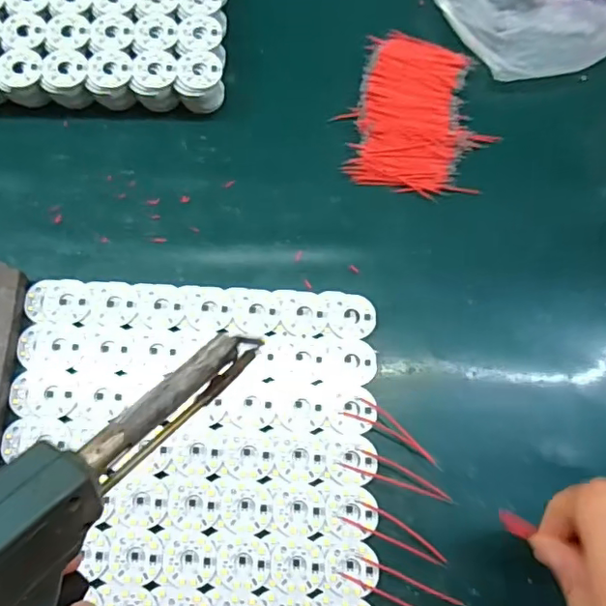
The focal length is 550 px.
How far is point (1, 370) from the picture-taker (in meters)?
0.317

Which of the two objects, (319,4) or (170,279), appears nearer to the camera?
(170,279)

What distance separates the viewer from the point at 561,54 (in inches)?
17.97

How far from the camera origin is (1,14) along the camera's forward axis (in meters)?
0.395

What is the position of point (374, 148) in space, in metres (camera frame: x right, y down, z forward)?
(0.049, -0.107, 0.414)

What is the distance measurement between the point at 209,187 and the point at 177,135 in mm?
48

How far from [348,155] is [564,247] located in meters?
0.162

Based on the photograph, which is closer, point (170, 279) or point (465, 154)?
point (170, 279)

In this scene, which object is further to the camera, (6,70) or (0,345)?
(6,70)

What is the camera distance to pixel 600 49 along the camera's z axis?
0.448 meters

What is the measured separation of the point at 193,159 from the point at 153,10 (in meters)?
0.111

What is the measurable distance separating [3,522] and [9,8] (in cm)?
38.3

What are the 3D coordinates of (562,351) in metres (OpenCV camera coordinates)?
(0.167, 0.033, 0.374)

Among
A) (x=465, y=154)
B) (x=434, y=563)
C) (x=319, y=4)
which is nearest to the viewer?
(x=434, y=563)

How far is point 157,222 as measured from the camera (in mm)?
380

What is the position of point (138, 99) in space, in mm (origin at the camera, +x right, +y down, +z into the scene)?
(-119, -143, 404)

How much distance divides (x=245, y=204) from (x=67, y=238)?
0.124 m

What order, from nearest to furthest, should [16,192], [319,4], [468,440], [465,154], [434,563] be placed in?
[434,563] → [468,440] → [16,192] → [465,154] → [319,4]

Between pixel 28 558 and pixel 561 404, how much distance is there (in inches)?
12.63

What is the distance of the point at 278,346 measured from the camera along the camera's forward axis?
13.81 inches

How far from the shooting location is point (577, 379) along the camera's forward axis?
1.202 ft

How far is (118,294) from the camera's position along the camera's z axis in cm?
35.2

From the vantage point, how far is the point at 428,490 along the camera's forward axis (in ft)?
1.068
